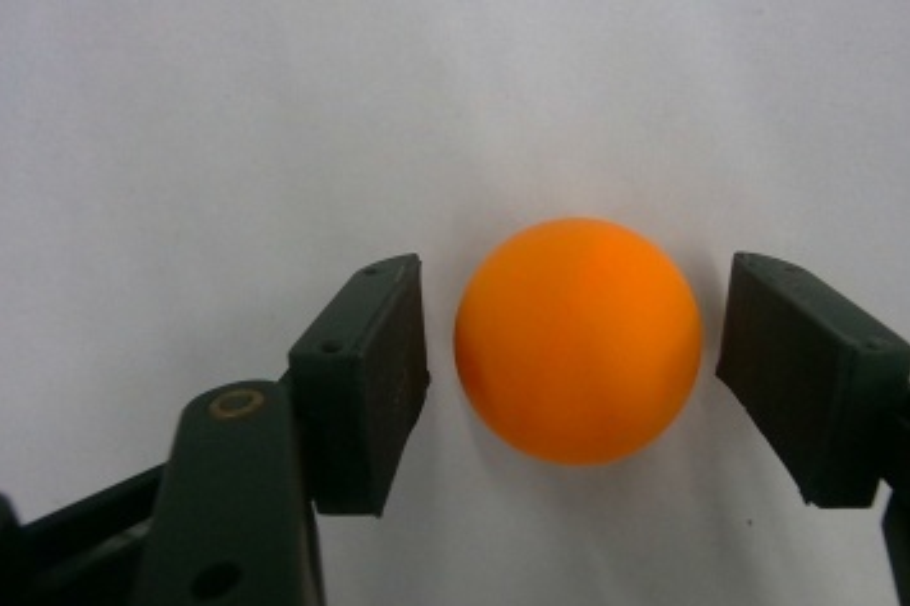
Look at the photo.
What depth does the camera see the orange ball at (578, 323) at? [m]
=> 0.081 m
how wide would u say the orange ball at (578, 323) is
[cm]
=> 3.5 cm
